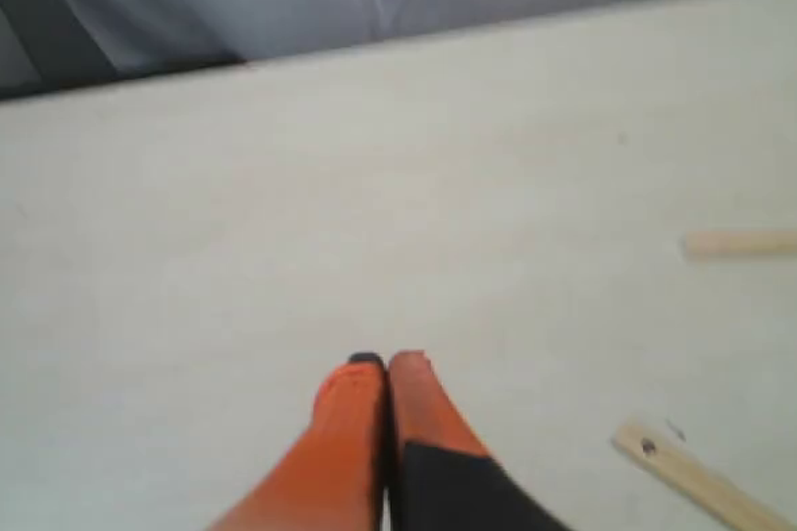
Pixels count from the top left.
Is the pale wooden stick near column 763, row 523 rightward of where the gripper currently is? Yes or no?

yes

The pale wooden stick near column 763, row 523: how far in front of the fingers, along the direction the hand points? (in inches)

roughly 6 inches

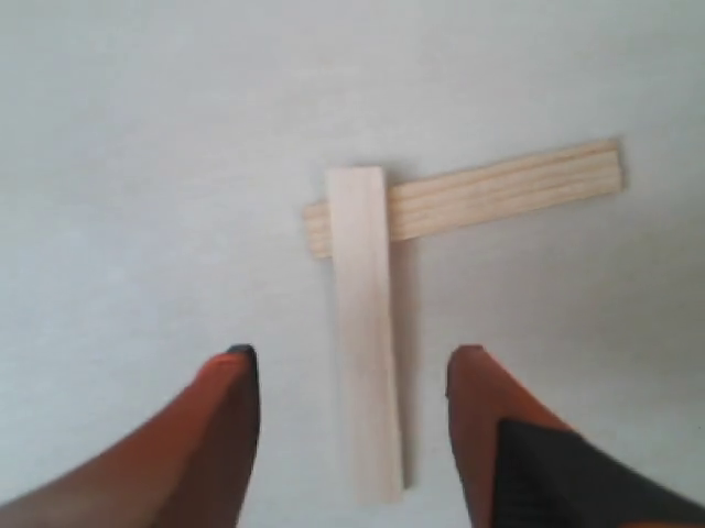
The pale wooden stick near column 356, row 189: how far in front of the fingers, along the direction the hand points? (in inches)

roughly 4 inches

